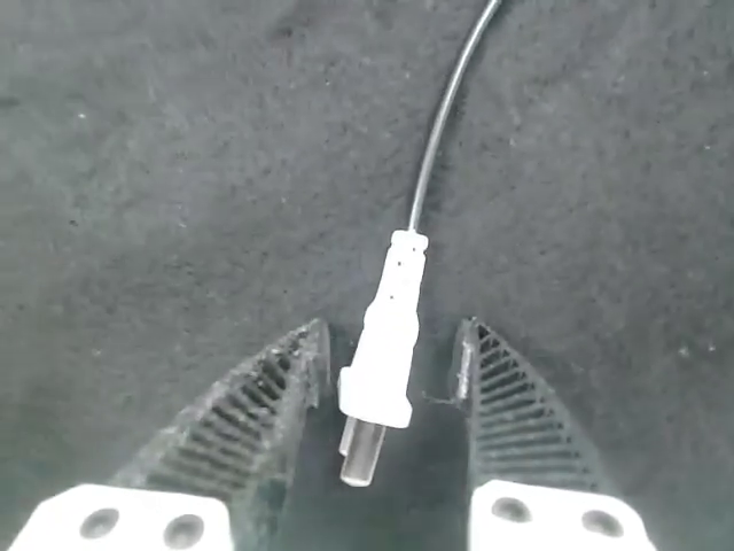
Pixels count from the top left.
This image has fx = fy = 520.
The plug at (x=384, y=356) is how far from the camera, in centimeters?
12.0 cm
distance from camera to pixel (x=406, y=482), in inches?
5.3 in
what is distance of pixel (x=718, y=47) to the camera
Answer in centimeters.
12.1 cm
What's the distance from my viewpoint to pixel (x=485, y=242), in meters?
0.128 m
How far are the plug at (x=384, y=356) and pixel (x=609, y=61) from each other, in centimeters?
8.7 cm
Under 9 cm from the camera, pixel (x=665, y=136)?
nope
